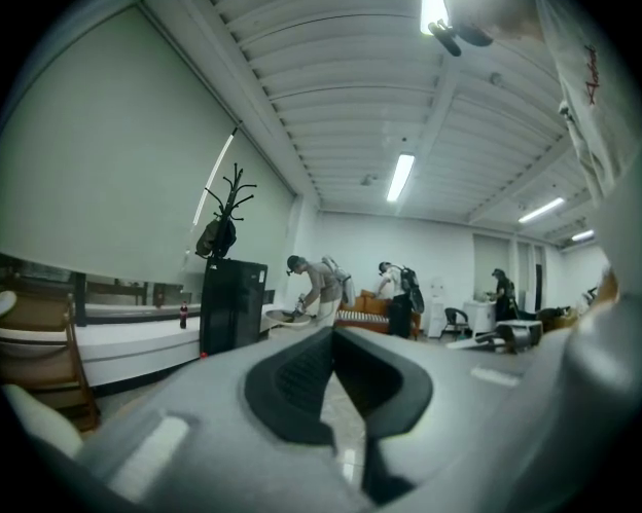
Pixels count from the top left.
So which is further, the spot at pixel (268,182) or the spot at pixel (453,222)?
The spot at pixel (453,222).

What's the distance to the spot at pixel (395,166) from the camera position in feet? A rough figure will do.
About 7 ft.

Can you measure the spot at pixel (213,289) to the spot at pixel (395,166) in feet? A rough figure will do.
About 9 ft.

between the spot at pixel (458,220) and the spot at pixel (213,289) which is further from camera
The spot at pixel (458,220).

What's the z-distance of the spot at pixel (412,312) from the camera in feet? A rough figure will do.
About 8 ft.

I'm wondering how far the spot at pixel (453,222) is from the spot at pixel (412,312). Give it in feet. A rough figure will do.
About 8 ft.

